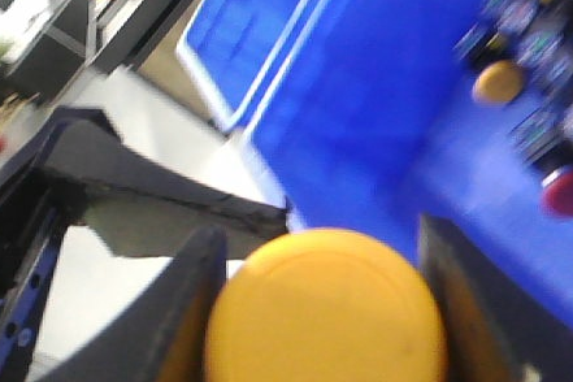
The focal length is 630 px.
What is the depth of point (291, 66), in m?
0.55
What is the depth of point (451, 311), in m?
0.09
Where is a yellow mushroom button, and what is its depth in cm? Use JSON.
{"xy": [328, 331], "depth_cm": 9.7}
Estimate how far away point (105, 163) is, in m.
0.19
